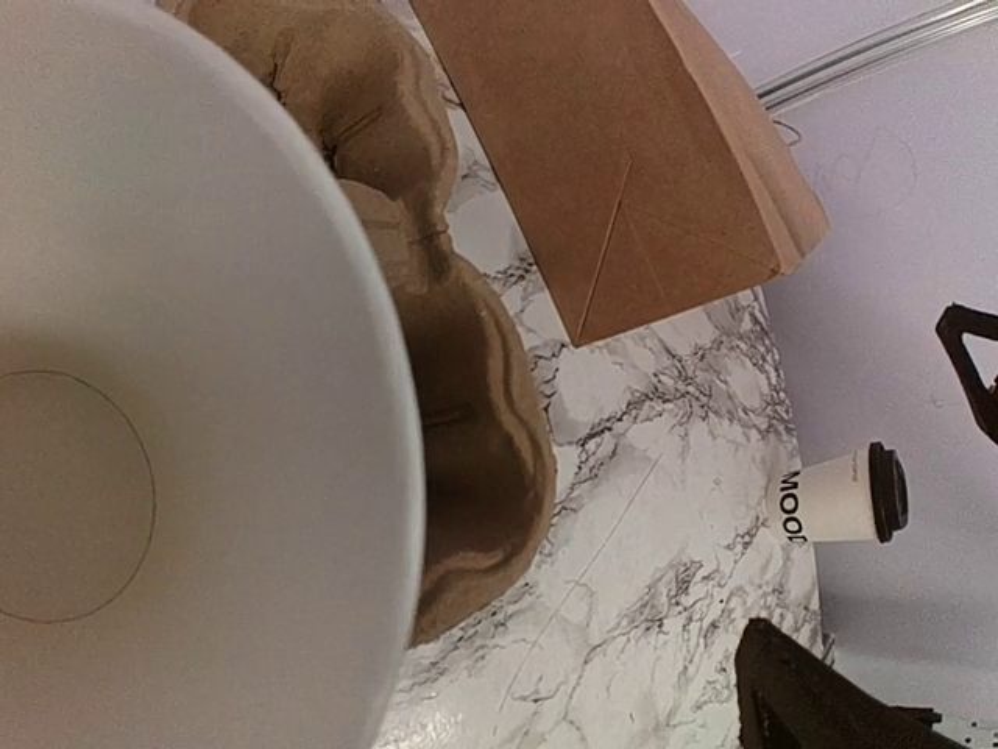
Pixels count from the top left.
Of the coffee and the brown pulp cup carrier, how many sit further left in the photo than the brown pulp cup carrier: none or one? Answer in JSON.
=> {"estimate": "none"}
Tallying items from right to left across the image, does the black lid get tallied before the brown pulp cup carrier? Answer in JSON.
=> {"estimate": "yes"}
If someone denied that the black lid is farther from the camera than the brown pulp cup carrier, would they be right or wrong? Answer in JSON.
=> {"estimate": "wrong"}
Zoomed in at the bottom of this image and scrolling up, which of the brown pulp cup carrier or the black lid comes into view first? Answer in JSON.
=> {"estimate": "the black lid"}
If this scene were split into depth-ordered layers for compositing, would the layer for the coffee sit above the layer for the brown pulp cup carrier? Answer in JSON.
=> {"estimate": "no"}
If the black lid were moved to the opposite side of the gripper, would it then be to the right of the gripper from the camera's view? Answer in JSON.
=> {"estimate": "no"}
